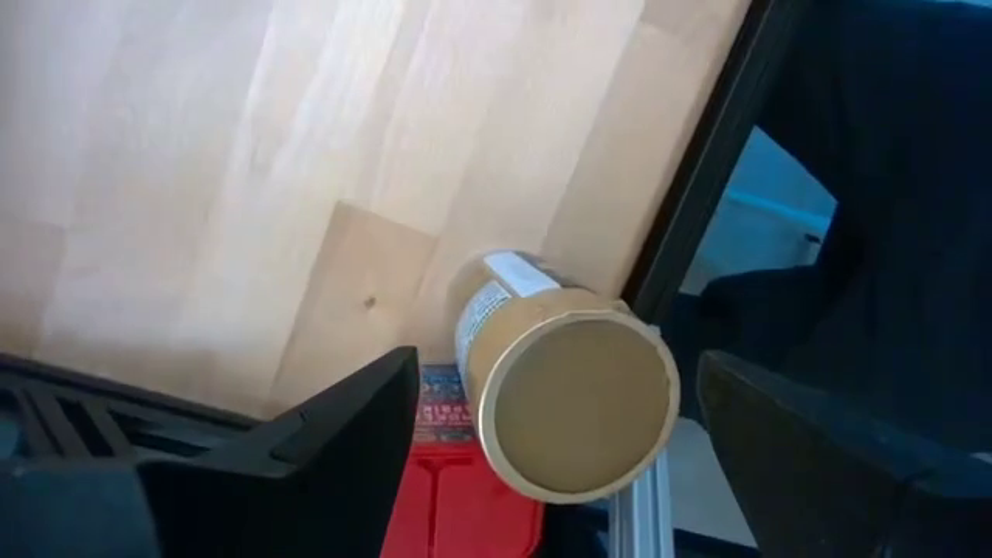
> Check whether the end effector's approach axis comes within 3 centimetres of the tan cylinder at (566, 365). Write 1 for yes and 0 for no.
1
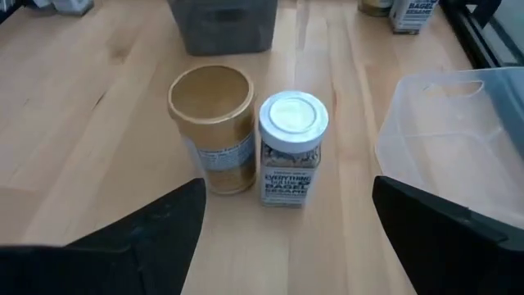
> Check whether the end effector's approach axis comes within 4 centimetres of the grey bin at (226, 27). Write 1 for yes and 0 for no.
0
